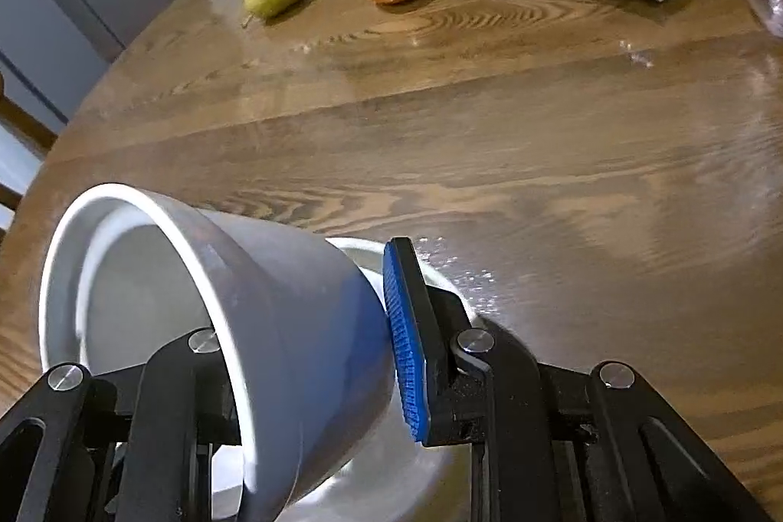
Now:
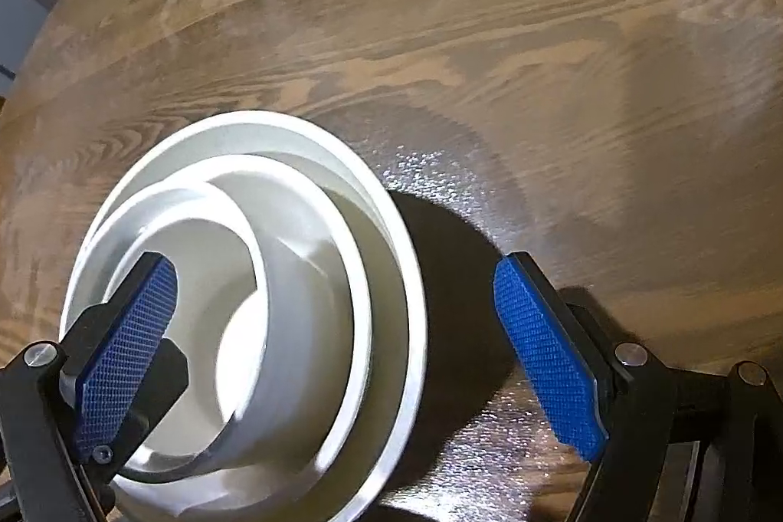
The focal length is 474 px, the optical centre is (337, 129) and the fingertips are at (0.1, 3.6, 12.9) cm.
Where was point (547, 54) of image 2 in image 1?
[590, 203]
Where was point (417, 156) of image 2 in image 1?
[478, 274]
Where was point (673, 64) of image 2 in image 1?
[688, 218]
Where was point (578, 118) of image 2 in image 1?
[608, 257]
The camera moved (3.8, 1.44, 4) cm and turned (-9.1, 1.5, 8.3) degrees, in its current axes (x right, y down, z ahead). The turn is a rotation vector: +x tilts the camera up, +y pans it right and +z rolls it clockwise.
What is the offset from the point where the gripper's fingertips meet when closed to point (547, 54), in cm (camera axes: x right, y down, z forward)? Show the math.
Match in image 1: (590, 203)
Lens distortion: too large to triangulate
Estimated depth ~ 17.0 cm
Right of the camera ~ 8.2 cm
Down from the camera ~ -2.9 cm
From the fingertips = (right, down, depth) - fingertips = (8.2, -2.9, 17.0) - (0.1, 3.6, 12.9) = (8.1, -6.5, 4.1) cm
Would closing now pinch that exact spot? no
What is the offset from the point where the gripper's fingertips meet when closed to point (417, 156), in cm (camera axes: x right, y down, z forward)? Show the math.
Match in image 1: (478, 274)
Lens distortion: too large to triangulate
Estimated depth ~ 17.9 cm
Right of the camera = (x - centre x) * depth / focal length = (417 - 337) * 17.9 / 474 = 3.0 cm
Down from the camera = (y - centre y) * depth / focal length = (156 - 129) * 17.9 / 474 = 1.0 cm
From the fingertips = (right, down, depth) - fingertips = (3.0, 1.0, 17.9) - (0.1, 3.6, 12.9) = (2.9, -2.6, 5.0) cm
Would closing now pinch that exact spot? no
